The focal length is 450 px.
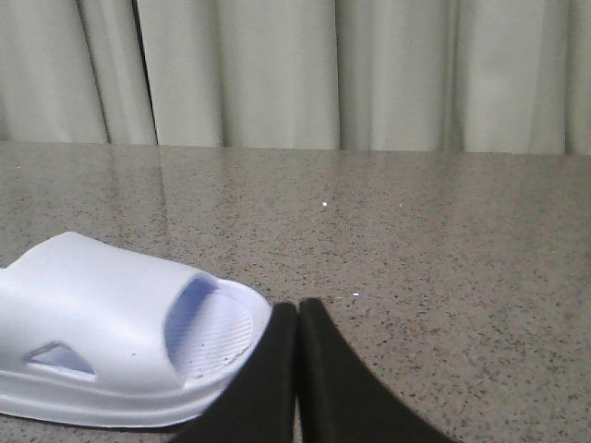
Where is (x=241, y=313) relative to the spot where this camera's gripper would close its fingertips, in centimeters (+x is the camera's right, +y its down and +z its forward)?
(-3.1, 2.2, 12.4)

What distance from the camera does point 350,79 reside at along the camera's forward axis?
24.01 inches

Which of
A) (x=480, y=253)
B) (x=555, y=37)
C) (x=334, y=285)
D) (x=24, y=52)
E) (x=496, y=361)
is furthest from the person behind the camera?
(x=24, y=52)

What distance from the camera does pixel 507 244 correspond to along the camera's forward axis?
356 millimetres

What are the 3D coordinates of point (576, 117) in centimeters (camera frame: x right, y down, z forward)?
(35.3, -12.0, 58.0)

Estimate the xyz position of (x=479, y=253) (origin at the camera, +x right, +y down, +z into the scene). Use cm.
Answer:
(13.6, 3.1, 34.2)

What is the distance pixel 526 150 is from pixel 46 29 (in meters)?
0.660

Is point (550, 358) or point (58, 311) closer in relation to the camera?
point (58, 311)

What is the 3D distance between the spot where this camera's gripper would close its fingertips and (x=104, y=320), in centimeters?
11.9

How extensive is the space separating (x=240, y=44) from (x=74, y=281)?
486mm

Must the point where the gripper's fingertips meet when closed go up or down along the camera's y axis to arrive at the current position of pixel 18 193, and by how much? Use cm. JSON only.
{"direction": "up", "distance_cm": 5.1}

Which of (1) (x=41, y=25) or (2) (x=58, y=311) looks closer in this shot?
(2) (x=58, y=311)

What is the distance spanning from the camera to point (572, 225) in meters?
0.388

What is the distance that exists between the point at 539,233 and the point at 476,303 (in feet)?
0.435

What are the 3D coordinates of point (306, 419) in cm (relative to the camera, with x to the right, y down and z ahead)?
(0.2, 4.3, 9.4)

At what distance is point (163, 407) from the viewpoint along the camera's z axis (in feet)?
0.627

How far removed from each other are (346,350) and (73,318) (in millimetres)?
154

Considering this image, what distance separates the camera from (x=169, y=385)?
0.619 ft

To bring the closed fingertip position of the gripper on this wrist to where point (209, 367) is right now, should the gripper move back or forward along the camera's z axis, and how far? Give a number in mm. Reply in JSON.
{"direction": "forward", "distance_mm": 91}

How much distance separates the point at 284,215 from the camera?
1.358ft

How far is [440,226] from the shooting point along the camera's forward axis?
0.389 m

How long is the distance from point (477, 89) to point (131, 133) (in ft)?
1.581

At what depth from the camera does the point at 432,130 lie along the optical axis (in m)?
0.609

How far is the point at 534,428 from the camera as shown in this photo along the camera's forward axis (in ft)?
0.645

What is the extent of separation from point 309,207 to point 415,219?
0.098 metres

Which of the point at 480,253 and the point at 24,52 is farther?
the point at 24,52

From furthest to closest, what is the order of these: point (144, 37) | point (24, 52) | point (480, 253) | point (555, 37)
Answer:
point (24, 52)
point (144, 37)
point (555, 37)
point (480, 253)
